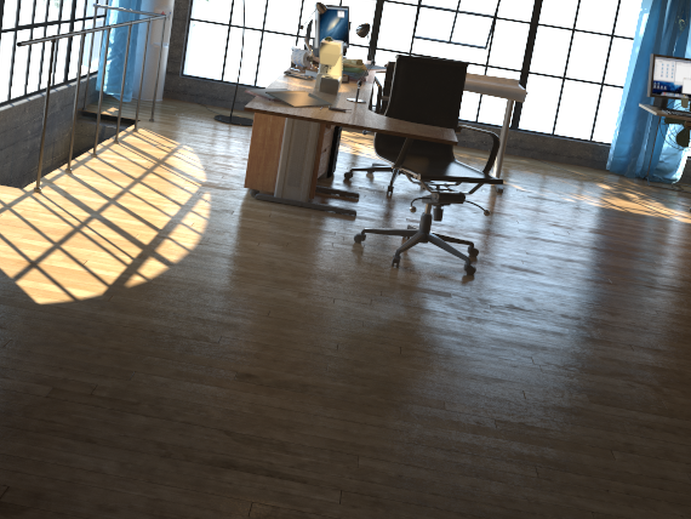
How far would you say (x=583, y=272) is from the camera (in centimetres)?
589

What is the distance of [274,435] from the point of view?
10.9ft

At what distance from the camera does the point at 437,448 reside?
343 cm

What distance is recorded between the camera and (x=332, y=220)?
6093 millimetres

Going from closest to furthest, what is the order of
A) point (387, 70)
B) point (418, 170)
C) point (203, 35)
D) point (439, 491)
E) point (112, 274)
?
point (439, 491) → point (112, 274) → point (418, 170) → point (387, 70) → point (203, 35)

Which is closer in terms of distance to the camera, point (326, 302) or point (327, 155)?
point (326, 302)

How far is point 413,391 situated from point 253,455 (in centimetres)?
86

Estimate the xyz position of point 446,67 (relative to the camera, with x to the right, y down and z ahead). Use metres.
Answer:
(0.54, -1.02, 5.63)

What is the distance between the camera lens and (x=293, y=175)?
6227 millimetres

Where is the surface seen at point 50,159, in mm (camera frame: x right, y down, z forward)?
(-2187, -736, 7791)

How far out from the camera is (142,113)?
337 inches

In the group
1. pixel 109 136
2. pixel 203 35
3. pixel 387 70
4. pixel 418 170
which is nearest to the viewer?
pixel 418 170

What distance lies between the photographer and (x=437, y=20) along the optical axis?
838 inches

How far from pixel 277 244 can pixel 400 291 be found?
0.77m

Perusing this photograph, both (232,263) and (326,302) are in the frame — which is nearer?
(326,302)

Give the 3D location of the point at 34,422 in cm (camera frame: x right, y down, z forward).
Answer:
(-90, 47, 311)

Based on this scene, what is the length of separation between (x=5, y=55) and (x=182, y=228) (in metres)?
13.7

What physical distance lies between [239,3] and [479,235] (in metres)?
19.0

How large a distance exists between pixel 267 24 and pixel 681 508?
21.5 metres

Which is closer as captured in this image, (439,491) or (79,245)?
(439,491)

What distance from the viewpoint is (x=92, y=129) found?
8213mm

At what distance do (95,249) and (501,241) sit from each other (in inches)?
98.1

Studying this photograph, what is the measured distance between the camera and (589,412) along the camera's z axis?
12.9 ft
